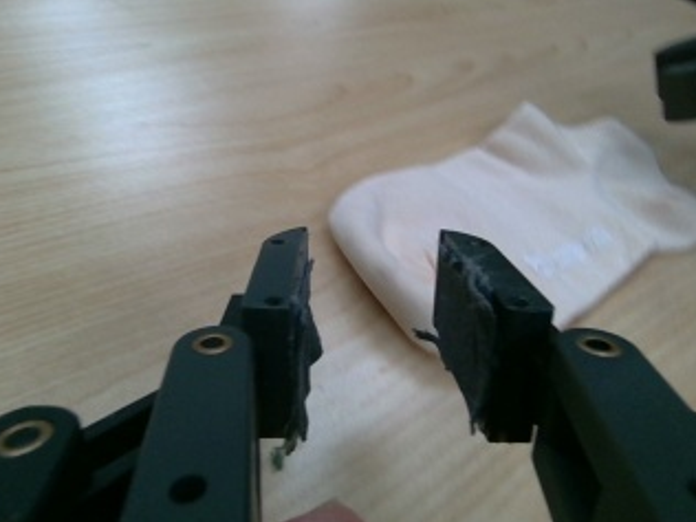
point [87, 351] depth: 12.0 centimeters
point [89, 311] depth: 12.7 centimeters
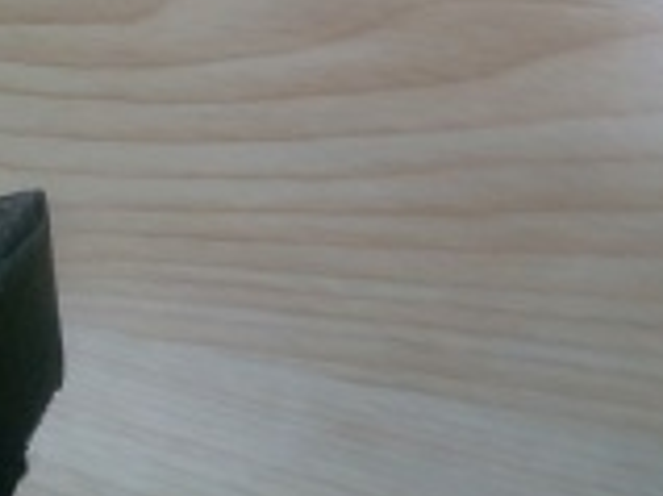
point [256, 14] depth: 19.1 centimeters
point [360, 97] depth: 17.1 centimeters
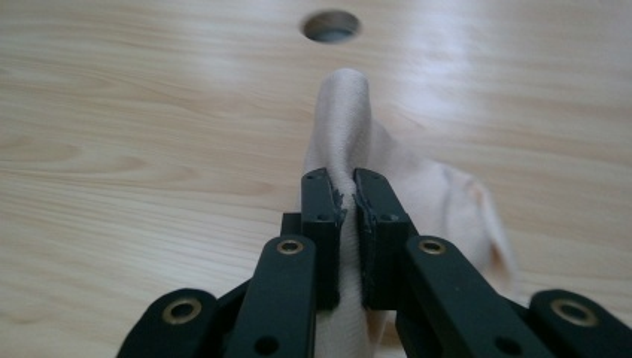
point [61, 188] depth: 19.3 centimeters
point [574, 264] depth: 14.6 centimeters
